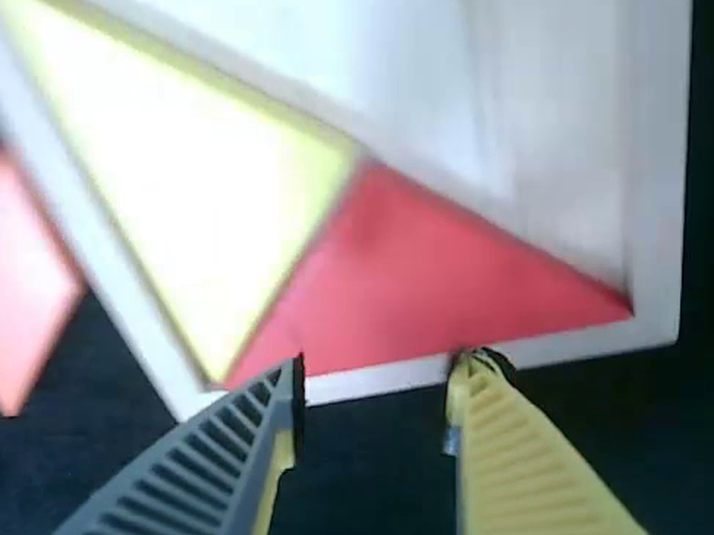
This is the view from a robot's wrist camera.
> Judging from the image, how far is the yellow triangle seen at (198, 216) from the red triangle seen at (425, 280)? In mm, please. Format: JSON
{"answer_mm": 49}
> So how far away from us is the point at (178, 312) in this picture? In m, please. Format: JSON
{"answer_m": 0.148}
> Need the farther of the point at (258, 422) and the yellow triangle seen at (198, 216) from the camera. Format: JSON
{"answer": "yellow triangle seen at (198, 216)"}
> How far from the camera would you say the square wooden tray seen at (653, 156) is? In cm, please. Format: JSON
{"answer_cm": 12.7}
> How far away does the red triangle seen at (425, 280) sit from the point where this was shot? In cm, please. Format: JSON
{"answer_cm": 14.3}
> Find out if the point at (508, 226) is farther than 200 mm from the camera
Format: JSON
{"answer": false}
